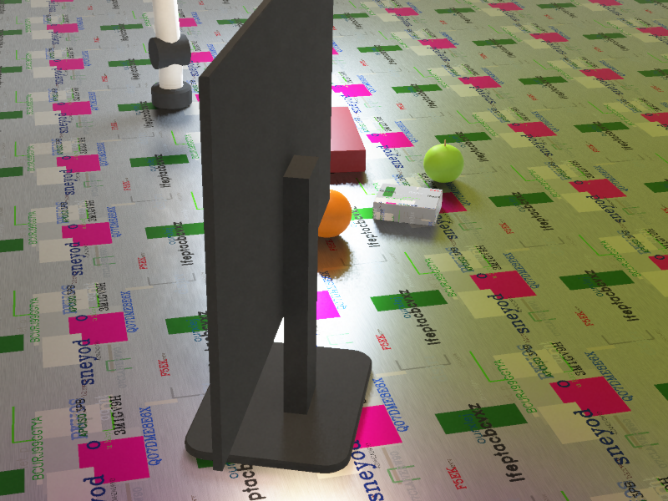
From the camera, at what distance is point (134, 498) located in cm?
107.2

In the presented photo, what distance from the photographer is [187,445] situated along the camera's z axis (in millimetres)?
1132

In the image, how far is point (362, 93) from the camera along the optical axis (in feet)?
6.946

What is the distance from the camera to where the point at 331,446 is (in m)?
1.133

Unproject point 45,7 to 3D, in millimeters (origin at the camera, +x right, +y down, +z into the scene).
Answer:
(-670, -566, 2609)

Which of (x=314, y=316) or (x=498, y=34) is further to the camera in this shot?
(x=498, y=34)

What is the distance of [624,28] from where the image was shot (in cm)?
253.9

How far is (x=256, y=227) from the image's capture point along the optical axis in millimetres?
967

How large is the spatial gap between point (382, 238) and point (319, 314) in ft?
0.752

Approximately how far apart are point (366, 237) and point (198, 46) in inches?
37.21

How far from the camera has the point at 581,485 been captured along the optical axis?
1101 millimetres

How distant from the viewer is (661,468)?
1.127 m

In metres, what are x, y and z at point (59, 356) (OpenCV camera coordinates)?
(-0.315, 0.121, 1.290)

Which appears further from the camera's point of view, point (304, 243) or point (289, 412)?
point (289, 412)

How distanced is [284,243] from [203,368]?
25.0cm

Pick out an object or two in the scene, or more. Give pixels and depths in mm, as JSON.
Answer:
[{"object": "box", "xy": [407, 204], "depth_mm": 1609}]

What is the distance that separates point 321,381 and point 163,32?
3.099 feet

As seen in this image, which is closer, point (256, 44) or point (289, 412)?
point (256, 44)
